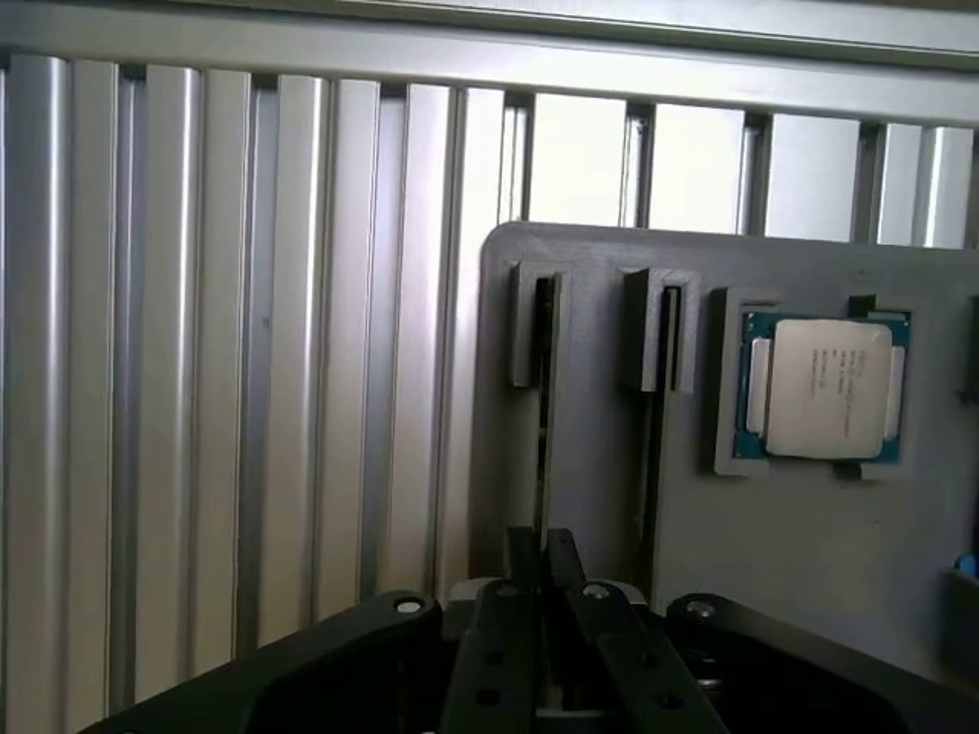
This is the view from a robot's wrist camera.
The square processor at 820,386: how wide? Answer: It measures about 2.0 inches.
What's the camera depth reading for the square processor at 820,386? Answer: 7.1 inches or so.
